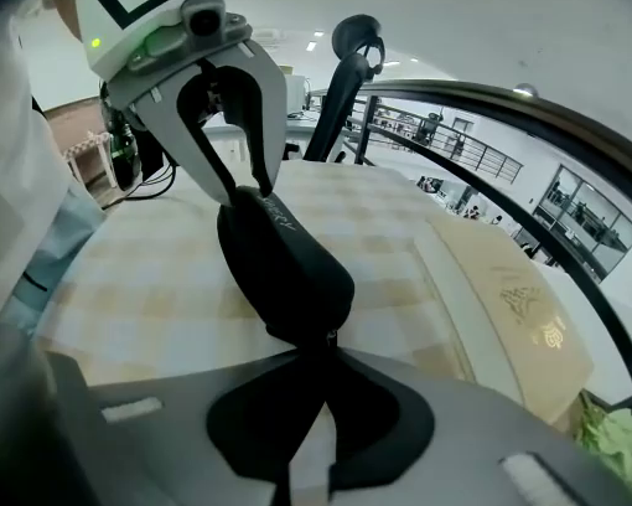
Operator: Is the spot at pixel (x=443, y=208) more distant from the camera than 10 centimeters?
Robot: Yes
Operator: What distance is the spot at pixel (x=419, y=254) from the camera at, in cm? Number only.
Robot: 19.8
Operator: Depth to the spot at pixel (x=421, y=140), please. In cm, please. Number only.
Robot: 358.6
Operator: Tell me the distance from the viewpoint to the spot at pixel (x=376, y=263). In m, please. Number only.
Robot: 0.190
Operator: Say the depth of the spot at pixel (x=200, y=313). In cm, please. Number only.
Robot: 13.3
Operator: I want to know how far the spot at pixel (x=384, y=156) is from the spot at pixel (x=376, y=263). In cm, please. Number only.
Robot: 423.3
